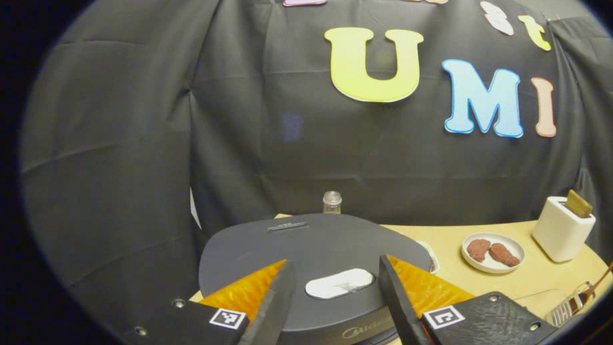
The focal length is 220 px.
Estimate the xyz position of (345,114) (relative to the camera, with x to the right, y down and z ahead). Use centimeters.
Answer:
(12.7, -21.7, 67.0)

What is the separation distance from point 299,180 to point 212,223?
51.7 cm

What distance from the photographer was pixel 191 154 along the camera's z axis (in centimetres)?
80.5

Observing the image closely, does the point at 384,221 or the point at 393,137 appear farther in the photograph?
the point at 384,221

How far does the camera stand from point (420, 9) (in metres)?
0.509

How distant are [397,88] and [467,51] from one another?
0.373 meters

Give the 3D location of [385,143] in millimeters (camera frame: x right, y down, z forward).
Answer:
(263, -108, 668)

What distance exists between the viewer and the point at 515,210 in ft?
1.934

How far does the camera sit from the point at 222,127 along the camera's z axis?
2.541 feet

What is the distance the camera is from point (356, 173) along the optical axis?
71.4cm

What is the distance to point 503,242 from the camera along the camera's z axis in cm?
41.1

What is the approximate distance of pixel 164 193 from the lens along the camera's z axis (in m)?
0.682

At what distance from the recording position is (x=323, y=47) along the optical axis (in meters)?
0.640

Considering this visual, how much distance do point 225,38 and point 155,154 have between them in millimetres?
604

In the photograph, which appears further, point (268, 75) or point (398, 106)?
point (268, 75)

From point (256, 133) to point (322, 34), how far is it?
0.491m

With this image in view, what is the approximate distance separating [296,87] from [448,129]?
22.06 inches

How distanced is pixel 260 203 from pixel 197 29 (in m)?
0.930

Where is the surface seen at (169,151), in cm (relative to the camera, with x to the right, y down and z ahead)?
(-52.9, -8.1, 69.5)

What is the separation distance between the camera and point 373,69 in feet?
2.043
